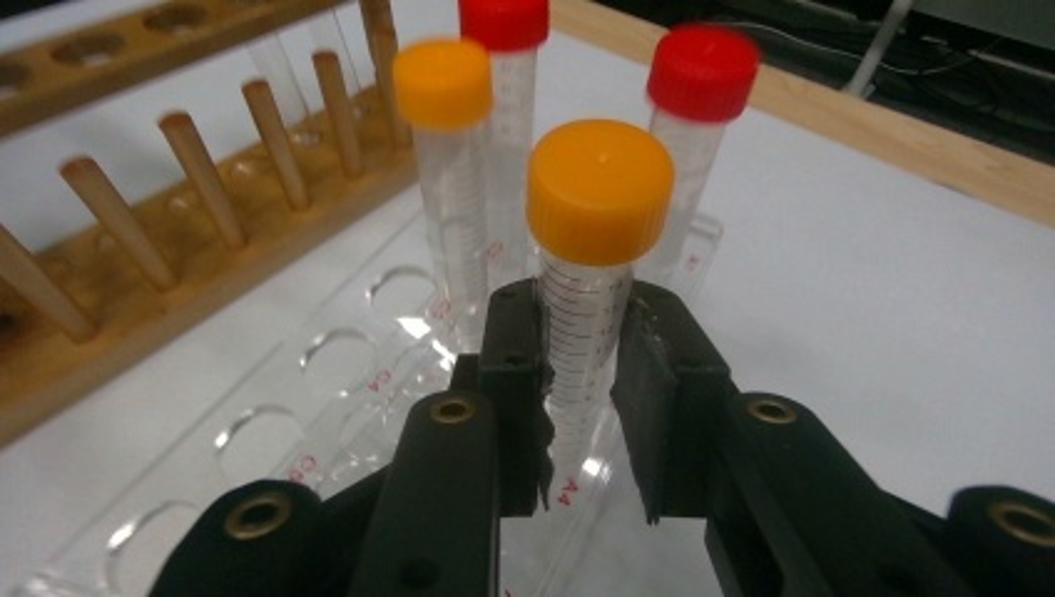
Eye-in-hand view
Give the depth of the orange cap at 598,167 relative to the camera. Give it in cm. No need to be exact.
6 cm

